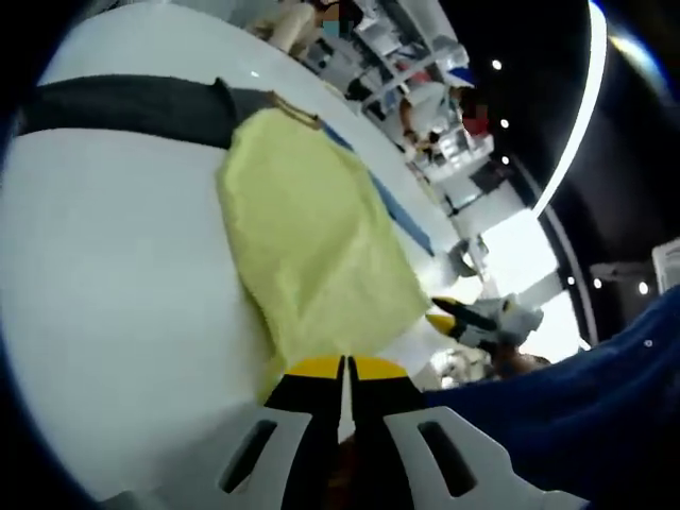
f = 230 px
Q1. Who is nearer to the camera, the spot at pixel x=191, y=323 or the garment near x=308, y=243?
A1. The spot at pixel x=191, y=323 is in front.

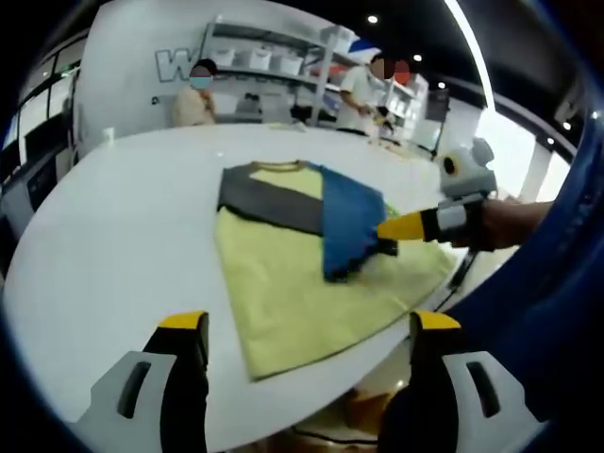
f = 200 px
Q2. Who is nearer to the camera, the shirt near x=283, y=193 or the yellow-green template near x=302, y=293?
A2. The yellow-green template is in front.

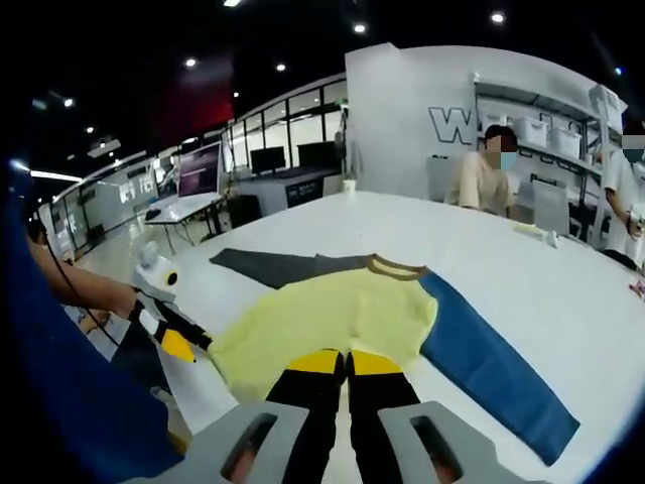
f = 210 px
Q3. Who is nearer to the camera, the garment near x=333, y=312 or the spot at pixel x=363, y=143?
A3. The garment near x=333, y=312 is in front.

